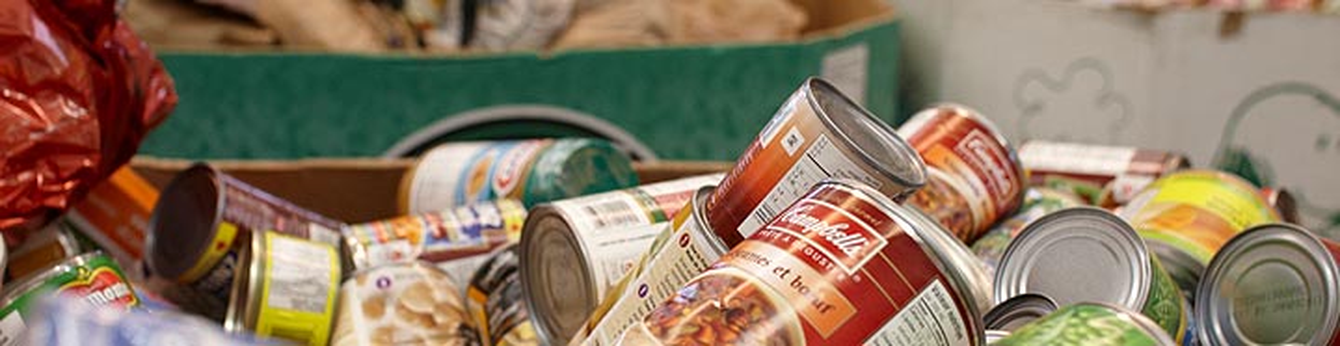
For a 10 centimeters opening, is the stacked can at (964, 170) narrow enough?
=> Yep
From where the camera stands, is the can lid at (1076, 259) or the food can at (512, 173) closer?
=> The can lid
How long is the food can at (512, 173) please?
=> Approximately 13.2 centimeters
